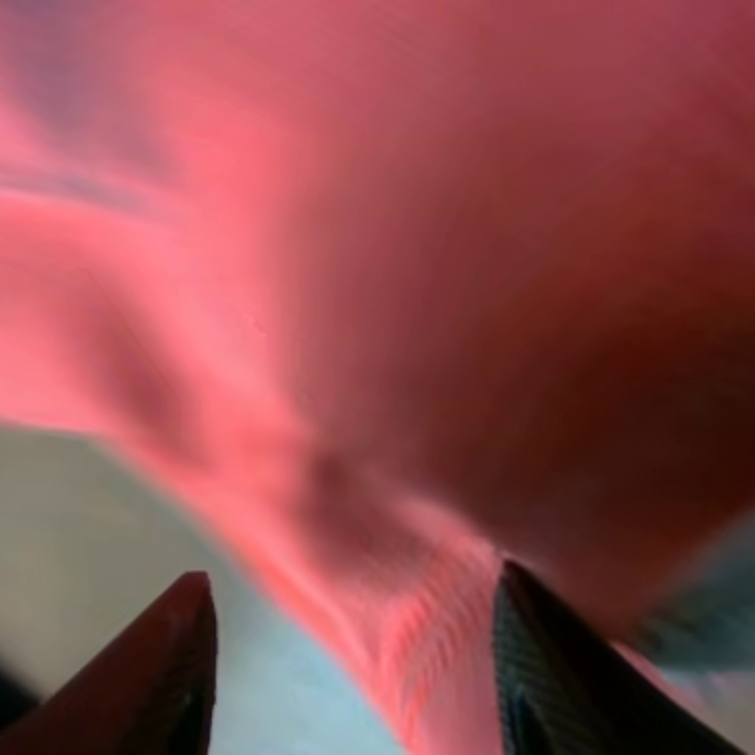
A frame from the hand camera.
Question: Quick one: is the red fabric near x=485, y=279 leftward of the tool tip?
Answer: no

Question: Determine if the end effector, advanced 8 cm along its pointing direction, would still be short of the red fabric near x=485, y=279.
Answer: no

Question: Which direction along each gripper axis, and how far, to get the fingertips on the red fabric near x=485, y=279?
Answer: right 2.2 cm, up 3.9 cm and forward 3.5 cm

